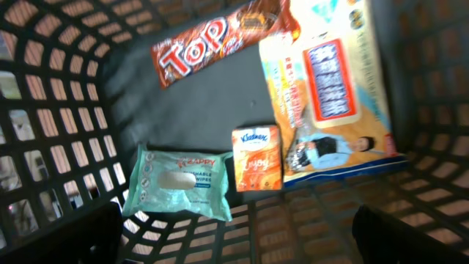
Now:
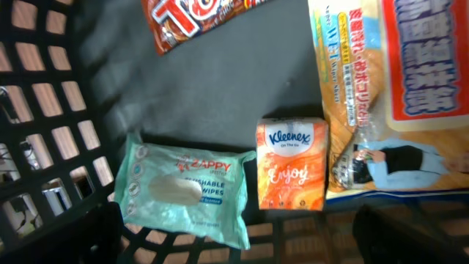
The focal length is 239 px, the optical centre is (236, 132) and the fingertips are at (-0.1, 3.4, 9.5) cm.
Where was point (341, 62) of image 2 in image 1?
[282, 88]
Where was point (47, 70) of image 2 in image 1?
[85, 99]
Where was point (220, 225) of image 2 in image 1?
[210, 203]
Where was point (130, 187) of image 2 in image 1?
[142, 181]
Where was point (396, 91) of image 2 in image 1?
[315, 103]
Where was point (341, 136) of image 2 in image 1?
[287, 136]
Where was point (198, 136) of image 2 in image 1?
[190, 144]
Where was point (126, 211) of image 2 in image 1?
[139, 199]
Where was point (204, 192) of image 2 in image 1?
[197, 180]
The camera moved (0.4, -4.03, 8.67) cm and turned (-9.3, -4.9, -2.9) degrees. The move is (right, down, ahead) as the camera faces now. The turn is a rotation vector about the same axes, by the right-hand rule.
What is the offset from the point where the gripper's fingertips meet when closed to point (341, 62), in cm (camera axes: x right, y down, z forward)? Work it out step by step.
Same point in image 1: (282, 88)
Lens distortion: small
Corrected for the turn = (282, 88) rotated by (9.3, 4.9, 2.9) degrees = (310, 48)
Disparity in x = 310 − 341 = -31 px
Pixels from centre = 310 − 236 = 74 px
Depth = (focal length × move right − pixels from centre × move ahead) / disparity = (239 × 0.4 − 74 × 8.67) / (-31) = (95.6 − 641.58) / (-31) = -545.98 / (-31) = 17.6 cm
Right of the camera = (x − centre x) × depth / focal length = (341 − 236) × 17.6 / 239 = 7.7 cm
Down from the camera = (y − centre y) × depth / focal length = (62 − 132) × 17.6 / 239 = -5.2 cm
From the fingertips = (right, down, depth) − fingertips = (7.7, -5.2, 17.6) − (-0.1, 3.4, 9.5) = (7.8, -8.6, 8.1) cm
Is that point where the fingertips would close? no
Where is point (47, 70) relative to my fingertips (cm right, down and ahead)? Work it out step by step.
Same point in image 1: (85, 99)
Lens distortion: small
Corrected for the turn = (85, 99) rotated by (9.3, 4.9, 2.9) degrees = (110, 54)
Disparity in x = 110 − 47 = 63 px
Pixels from centre = 110 − 236 = -126 px
Depth = (focal length × move right − pixels from centre × move ahead) / disparity = (239 × 0.4 − (-126) × 8.67) / 63 = (95.6 − (-1092.42)) / 63 = 1188.02 / 63 = 18.9 cm
Right of the camera ≈ -15.2 cm
Down from the camera ≈ -5.0 cm
From the fingertips = (right, down, depth) − fingertips = (-15.2, -5.0, 18.9) − (-0.1, 3.4, 9.5) = (-15.1, -8.4, 9.4) cm
Is that point where the fingertips would close? no
